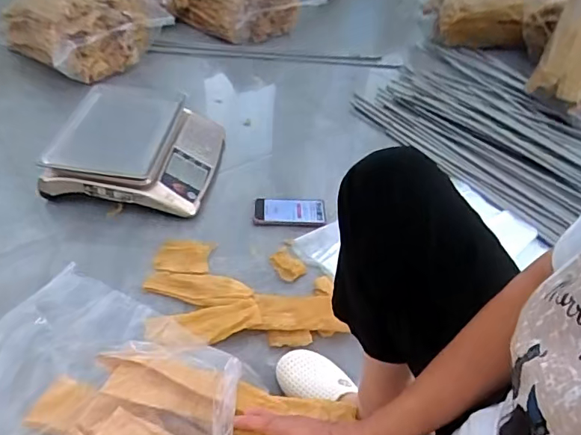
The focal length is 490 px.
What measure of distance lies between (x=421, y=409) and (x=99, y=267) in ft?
2.652

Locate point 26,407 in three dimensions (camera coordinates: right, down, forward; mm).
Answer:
(-392, 283, 723)

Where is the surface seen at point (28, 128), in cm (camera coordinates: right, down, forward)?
(-67.0, -22.7, 124.2)

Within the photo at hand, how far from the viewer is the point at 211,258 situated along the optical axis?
96.7 cm

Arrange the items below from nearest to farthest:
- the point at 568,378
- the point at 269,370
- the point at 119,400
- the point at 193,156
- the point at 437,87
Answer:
the point at 568,378 → the point at 119,400 → the point at 269,370 → the point at 193,156 → the point at 437,87

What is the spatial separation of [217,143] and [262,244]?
1.198ft

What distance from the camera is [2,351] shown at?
0.800 metres

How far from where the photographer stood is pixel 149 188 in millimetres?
1020

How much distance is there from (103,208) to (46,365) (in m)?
0.380

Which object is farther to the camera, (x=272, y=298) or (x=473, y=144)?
(x=473, y=144)

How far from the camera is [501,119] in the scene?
1379mm

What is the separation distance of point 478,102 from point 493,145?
174 mm

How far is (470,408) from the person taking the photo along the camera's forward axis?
0.461 m

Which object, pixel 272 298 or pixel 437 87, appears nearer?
pixel 272 298

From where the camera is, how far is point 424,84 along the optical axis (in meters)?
1.465

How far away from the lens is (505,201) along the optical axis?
113.6 centimetres

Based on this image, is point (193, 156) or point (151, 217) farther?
point (193, 156)

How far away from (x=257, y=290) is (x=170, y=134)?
46.0 centimetres

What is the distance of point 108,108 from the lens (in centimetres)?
121.4

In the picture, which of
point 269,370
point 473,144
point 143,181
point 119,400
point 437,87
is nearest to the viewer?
point 119,400

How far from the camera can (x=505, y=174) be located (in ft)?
4.048

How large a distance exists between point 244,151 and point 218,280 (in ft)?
1.521

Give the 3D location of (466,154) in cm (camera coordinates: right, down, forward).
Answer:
(46.5, -16.6, 128.0)
